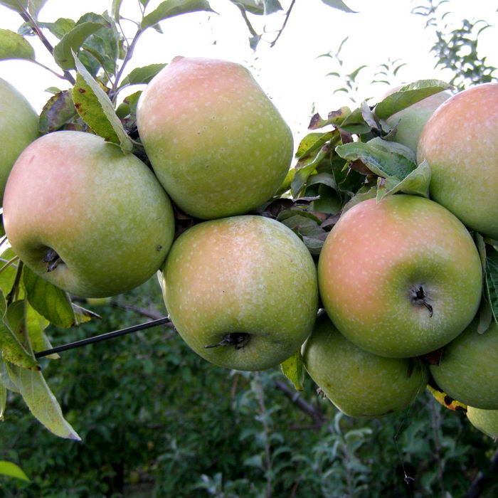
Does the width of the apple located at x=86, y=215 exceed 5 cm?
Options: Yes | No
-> Yes
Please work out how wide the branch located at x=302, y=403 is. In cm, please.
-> 1.2 cm.
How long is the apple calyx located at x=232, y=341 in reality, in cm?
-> 2.2 cm.
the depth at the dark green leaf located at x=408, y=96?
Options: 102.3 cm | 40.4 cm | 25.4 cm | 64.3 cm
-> 40.4 cm
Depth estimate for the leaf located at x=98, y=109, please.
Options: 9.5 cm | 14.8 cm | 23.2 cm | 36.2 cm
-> 36.2 cm
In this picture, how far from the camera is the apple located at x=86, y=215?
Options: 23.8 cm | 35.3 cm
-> 35.3 cm
